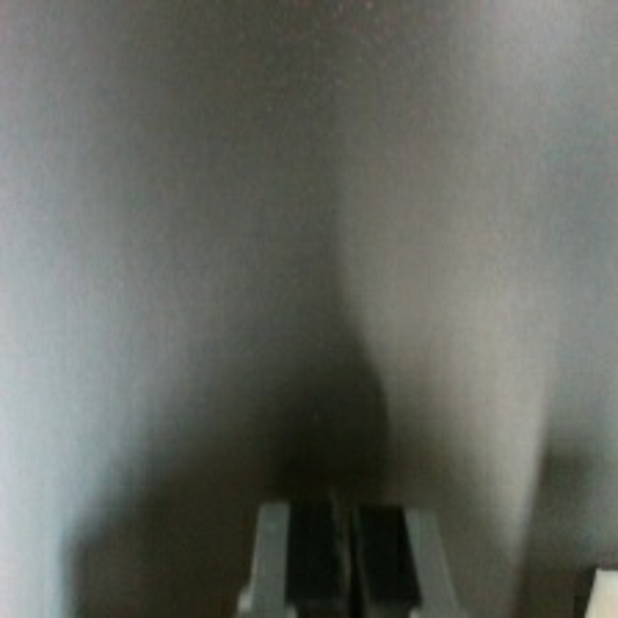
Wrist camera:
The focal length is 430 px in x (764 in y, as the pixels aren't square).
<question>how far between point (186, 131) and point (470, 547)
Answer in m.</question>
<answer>approx. 0.074 m</answer>
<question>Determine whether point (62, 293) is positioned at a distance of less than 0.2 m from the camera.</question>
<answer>yes</answer>
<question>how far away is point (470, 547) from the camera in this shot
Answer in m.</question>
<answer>approx. 0.094 m</answer>
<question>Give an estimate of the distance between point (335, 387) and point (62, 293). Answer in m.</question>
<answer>approx. 0.048 m</answer>
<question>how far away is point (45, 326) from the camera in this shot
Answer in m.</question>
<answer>approx. 0.075 m</answer>
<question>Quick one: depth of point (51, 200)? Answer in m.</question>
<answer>approx. 0.070 m</answer>
